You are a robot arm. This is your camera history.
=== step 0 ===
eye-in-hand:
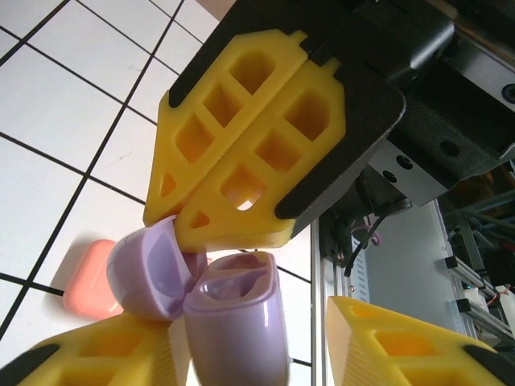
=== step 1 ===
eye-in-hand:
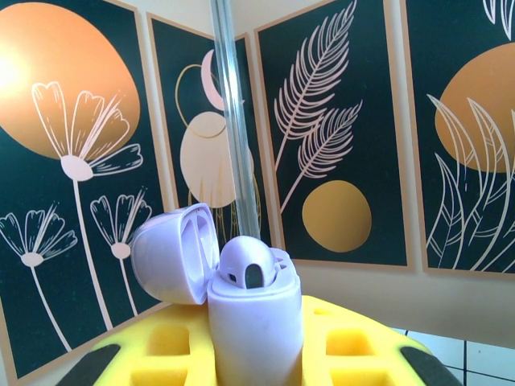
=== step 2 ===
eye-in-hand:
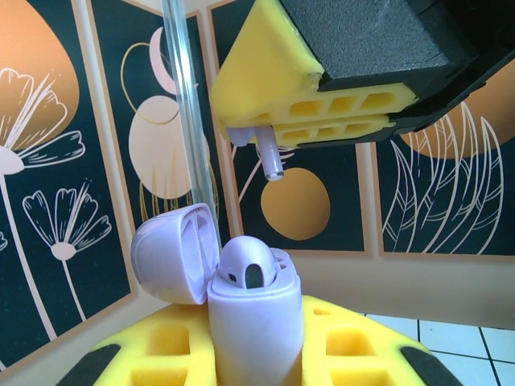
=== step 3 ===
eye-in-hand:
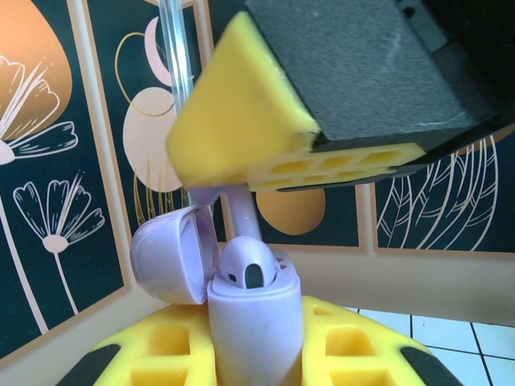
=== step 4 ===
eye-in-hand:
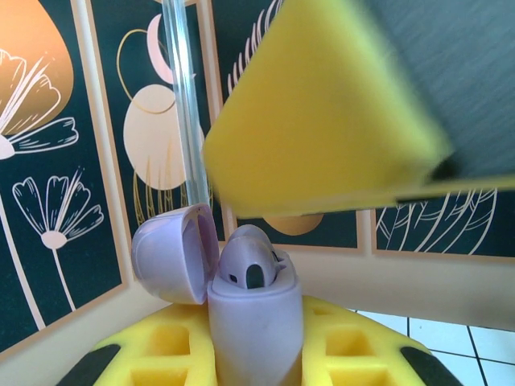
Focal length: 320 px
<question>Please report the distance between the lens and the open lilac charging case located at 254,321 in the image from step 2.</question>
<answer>6 cm</answer>
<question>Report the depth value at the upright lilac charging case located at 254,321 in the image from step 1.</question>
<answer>6 cm</answer>
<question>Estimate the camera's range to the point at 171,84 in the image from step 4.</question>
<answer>80 cm</answer>
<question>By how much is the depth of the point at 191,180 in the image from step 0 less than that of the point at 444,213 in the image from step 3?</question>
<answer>55 cm</answer>
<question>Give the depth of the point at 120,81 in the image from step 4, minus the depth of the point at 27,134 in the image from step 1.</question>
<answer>17 cm</answer>
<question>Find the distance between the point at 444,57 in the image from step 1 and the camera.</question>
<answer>61 cm</answer>
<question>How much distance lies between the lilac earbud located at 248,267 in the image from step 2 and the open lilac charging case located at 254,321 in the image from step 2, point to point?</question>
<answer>1 cm</answer>
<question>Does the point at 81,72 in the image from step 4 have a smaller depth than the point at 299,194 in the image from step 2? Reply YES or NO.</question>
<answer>YES</answer>
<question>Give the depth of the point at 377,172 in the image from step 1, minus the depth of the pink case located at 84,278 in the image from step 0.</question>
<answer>48 cm</answer>
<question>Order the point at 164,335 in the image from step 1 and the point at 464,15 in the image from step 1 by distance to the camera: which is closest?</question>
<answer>the point at 164,335 in the image from step 1</answer>
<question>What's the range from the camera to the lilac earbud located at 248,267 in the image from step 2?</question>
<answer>6 cm</answer>
